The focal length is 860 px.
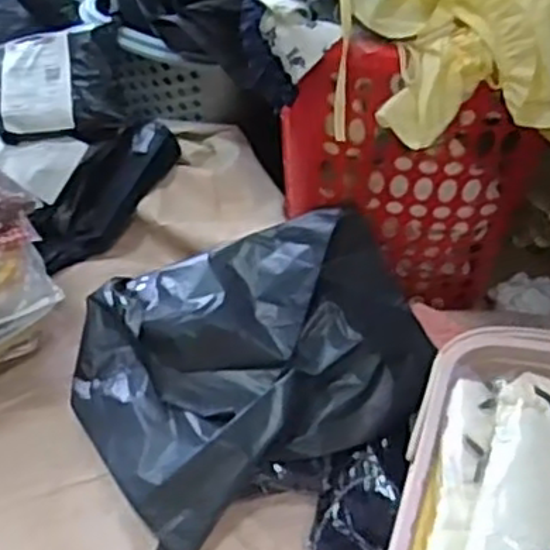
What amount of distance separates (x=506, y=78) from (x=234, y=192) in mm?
500

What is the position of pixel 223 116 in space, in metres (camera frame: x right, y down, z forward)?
(-0.076, -0.235, 1.270)

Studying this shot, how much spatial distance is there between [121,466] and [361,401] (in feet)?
0.919

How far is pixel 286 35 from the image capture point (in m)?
0.873

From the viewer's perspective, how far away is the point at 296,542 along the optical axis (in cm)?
93.4

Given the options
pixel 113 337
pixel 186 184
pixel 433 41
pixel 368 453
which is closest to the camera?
pixel 433 41

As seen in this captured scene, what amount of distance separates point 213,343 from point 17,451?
25.6cm

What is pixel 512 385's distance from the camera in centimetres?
75.0

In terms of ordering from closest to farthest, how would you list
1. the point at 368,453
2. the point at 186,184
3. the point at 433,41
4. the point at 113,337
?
the point at 433,41 < the point at 368,453 < the point at 113,337 < the point at 186,184

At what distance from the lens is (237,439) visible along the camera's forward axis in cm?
94.2

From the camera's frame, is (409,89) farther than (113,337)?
No

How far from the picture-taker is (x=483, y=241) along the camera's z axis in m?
1.088

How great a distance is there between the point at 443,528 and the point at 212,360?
0.398m

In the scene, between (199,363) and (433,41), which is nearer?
(433,41)

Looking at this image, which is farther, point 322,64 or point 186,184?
point 186,184

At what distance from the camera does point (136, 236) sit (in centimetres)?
123.9

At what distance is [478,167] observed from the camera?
3.189ft

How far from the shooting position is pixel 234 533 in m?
0.946

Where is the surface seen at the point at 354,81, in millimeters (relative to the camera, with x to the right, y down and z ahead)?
(83, -202, 900)

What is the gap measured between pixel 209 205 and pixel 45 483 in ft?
1.525

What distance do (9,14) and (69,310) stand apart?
49.6 cm

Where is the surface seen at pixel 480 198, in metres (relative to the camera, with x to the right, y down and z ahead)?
(0.238, -0.090, 1.010)

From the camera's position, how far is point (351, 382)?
998mm
